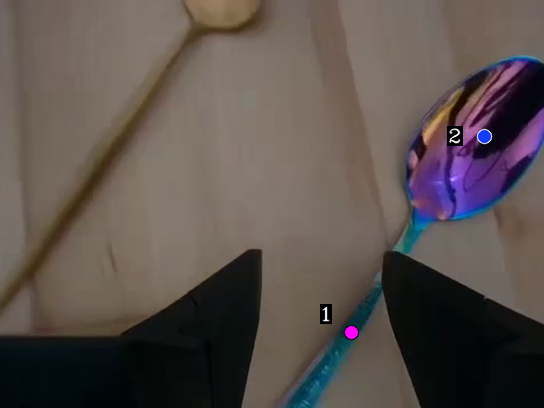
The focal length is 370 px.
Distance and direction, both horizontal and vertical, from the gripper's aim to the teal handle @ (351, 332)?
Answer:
1.2 cm to the right / 4.0 cm down
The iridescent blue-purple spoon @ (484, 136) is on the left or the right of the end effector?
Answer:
right
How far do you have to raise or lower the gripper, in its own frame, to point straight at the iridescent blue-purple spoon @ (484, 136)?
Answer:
3.4 cm up
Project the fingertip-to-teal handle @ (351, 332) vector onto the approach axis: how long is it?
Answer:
2.2 cm
